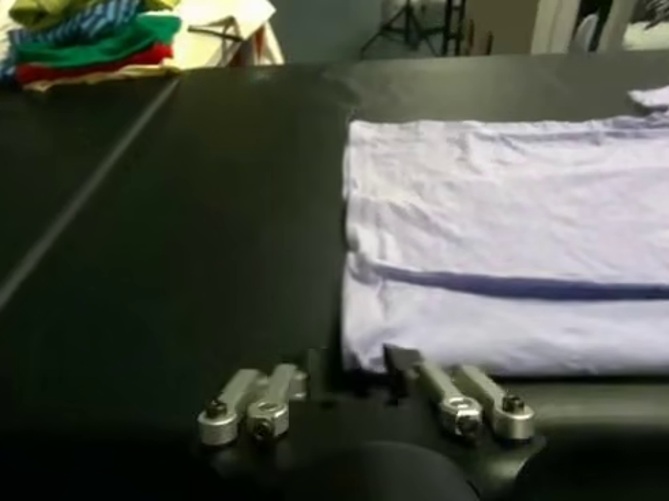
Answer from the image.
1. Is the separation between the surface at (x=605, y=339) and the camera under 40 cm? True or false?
True.
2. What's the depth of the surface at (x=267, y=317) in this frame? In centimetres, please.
~29.7 cm.
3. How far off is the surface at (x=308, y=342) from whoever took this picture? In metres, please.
~0.280 m.
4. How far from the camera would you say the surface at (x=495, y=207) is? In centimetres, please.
~36.9 cm.
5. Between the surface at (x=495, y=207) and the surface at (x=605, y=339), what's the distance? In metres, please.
~0.146 m.
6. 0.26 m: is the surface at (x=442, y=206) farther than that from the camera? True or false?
True.
